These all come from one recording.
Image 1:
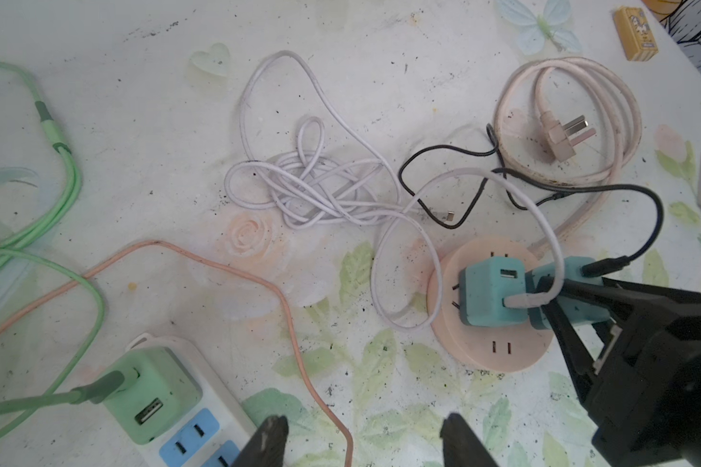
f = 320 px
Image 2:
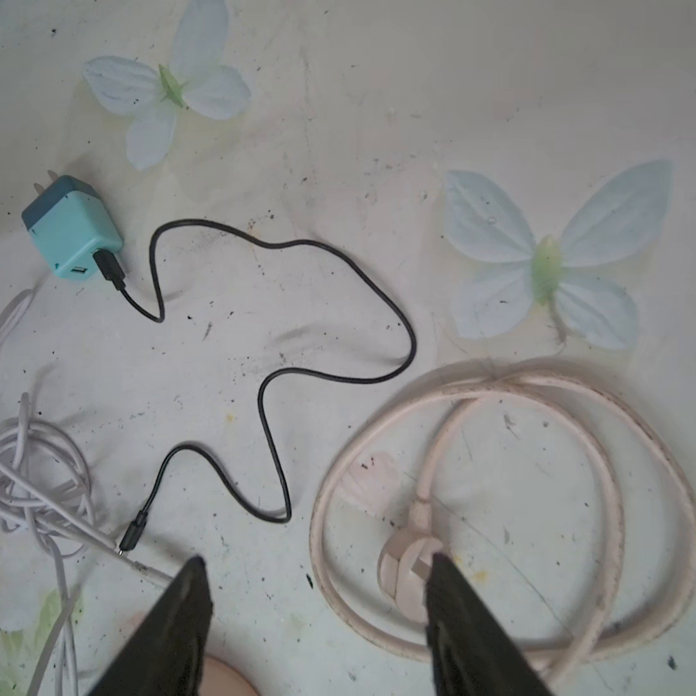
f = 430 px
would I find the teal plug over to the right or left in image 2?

Left.

